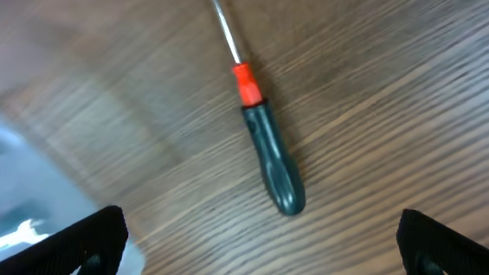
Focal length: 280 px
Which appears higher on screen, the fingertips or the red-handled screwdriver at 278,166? the red-handled screwdriver at 278,166
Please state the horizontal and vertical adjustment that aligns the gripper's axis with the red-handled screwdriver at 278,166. 1.0 cm to the right, then 2.3 cm down
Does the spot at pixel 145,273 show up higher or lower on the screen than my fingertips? lower
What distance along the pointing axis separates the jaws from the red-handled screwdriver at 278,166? 6.6 cm
